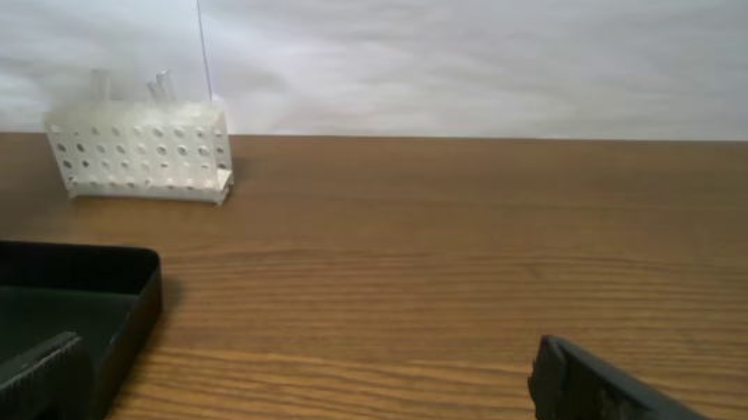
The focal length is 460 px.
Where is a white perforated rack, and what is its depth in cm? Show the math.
Location: (140, 148)
Edge pixels: (46, 131), (228, 139)
Apparent size = sqrt((228 - 46)^2 + (139 - 131)^2) = 182 px
Real size ≈ 18.5 cm
Distance = focal length * real size / apparent size = 460 * 18.5 / 182 = 46.8 cm
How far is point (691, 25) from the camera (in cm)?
51.7
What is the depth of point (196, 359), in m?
0.312
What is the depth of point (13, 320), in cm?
34.5
